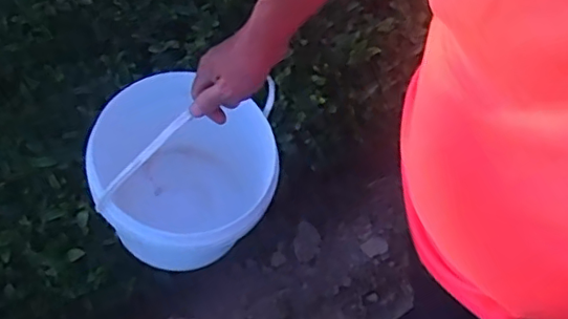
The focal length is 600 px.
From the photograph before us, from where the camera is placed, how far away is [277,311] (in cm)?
133.4

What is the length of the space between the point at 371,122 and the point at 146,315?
67.5 centimetres

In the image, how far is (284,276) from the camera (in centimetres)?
138.2

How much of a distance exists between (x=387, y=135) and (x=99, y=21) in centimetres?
72.8

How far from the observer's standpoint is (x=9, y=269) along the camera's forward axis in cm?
119.5

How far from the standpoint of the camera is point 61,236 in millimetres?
1242

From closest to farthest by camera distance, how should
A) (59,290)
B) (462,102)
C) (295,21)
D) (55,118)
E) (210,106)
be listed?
(462,102), (295,21), (210,106), (59,290), (55,118)

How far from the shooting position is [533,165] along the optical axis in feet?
0.944

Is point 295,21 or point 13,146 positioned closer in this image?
point 295,21

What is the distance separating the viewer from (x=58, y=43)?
1372 mm

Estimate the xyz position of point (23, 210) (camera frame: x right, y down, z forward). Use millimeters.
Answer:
(-537, 105, 1246)

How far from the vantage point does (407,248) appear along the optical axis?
1354 millimetres

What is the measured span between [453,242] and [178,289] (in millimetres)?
1030

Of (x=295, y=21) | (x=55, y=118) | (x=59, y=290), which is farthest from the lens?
(x=55, y=118)

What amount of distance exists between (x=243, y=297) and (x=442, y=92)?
107.3 centimetres

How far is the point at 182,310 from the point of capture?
53.29 inches

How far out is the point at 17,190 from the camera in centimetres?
126.0

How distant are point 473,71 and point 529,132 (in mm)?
43

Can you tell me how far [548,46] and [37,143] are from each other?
4.007 ft

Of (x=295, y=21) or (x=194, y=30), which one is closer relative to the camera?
(x=295, y=21)

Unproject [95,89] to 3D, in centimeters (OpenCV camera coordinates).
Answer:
(-42.1, -15.6, 135.2)

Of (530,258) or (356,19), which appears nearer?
(530,258)

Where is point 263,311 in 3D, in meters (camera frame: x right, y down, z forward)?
(-0.045, 0.333, 1.330)
